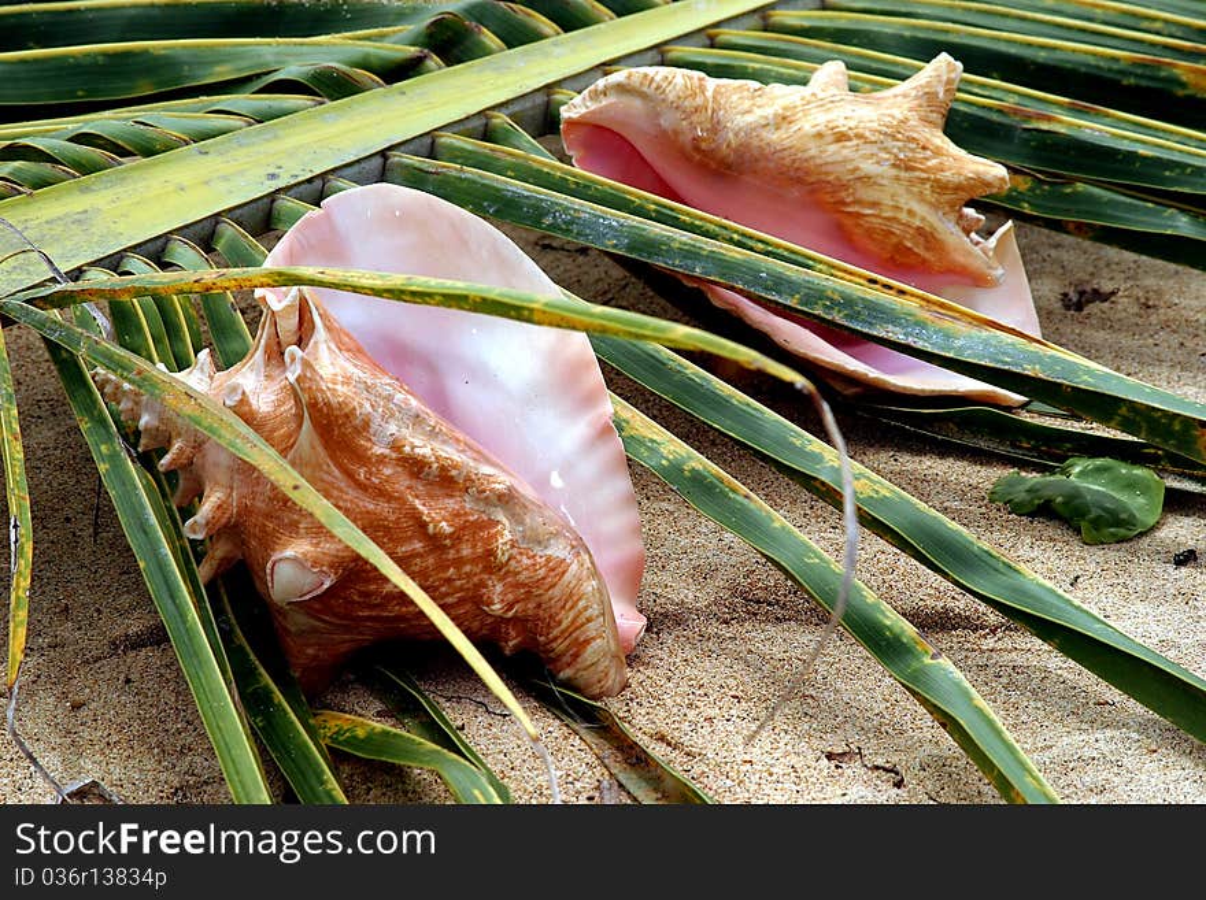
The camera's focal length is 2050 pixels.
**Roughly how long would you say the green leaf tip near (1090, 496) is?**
About 68 millimetres, I think.

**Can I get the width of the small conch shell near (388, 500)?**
I'd estimate 155 millimetres.

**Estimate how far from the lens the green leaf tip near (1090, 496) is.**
Roughly 817 millimetres from the viewpoint.

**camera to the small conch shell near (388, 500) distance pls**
The depth is 673 millimetres.

